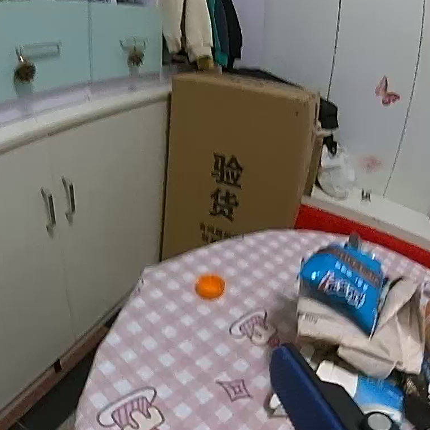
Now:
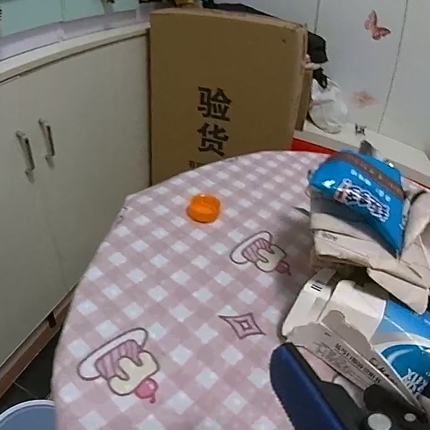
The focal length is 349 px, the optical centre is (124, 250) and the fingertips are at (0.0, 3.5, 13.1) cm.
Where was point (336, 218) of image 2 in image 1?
[319, 303]
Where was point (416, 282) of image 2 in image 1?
[384, 358]
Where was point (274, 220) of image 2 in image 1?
[270, 298]
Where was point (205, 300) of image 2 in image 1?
[205, 368]
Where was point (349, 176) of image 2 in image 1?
[333, 269]
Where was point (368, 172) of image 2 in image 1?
[350, 264]
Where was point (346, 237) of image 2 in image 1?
[325, 320]
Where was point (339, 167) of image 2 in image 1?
[326, 260]
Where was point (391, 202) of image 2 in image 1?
[367, 290]
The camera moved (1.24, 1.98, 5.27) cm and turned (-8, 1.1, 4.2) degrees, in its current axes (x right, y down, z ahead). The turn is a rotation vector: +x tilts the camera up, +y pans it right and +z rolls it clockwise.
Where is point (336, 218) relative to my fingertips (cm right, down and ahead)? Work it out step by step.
Match in image 1: (319, 303)
Lens distortion: noticeable, but triangulation still works here
Without the rotation = (319, 303) rotated by (8, -1.1, -4.2) degrees = (310, 240)
Shift in x = 310 − 336 = -26 px
Pixels from centre = 310 − 124 = 186 px
Depth = (focal length × move right − pixels from centre × move ahead) ÷ shift = (349 × 1.24 − 186 × 5.27) ÷ (-26) = (432.76 − 980.22) ÷ (-26) = -547.46 ÷ (-26) = 21.1 cm
Right of the camera ≈ 14.9 cm
Down from the camera ≈ -2.2 cm
Offset = (right, down, depth) − fingertips = (14.9, -2.2, 21.1) − (0.0, 3.5, 13.1) = (14.9, -5.7, 8.0) cm
If I closed now, would that point be between the fingertips? no
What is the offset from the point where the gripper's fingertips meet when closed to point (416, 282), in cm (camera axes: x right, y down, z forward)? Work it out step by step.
Match in image 1: (384, 358)
Lens distortion: too large to triangulate
Depth by eye ≈ 18.0 cm
Right of the camera ≈ 20.5 cm
Down from the camera ≈ 2.2 cm
Offset = (right, down, depth) − fingertips = (20.5, 2.2, 18.0) − (0.0, 3.5, 13.1) = (20.5, -1.3, 4.9) cm
If I closed now, would that point be between the fingertips? no
